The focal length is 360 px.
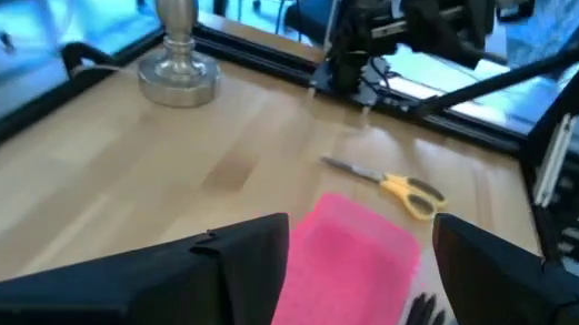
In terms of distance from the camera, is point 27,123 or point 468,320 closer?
point 468,320

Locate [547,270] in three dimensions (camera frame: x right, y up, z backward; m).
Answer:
(0.051, -0.021, -0.066)

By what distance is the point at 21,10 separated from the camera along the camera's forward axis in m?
2.37

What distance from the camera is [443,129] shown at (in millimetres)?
646

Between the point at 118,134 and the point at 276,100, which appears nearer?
the point at 118,134

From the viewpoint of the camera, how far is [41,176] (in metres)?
0.44

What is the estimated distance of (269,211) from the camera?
1.500 ft

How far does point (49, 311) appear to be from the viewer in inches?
1.46

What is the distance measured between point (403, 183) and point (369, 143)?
10.1 cm

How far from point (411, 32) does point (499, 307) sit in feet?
1.31

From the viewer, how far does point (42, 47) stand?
6.960 feet

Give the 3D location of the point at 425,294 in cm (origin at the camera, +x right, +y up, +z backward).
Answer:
(15.3, -14.9, -39.2)

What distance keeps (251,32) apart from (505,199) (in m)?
0.59

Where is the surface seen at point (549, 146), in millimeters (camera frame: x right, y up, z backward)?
(444, 27, -577)

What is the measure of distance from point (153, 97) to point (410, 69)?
54.7 centimetres

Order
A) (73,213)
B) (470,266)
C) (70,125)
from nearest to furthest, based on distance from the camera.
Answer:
(470,266)
(73,213)
(70,125)

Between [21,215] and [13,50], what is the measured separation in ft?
7.04

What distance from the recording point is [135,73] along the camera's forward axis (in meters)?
0.62

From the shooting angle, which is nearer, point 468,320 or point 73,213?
point 468,320

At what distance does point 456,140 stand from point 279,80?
35.0 centimetres

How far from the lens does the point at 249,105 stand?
0.61 m

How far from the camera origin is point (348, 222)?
456 millimetres

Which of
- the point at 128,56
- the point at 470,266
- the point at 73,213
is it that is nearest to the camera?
the point at 470,266
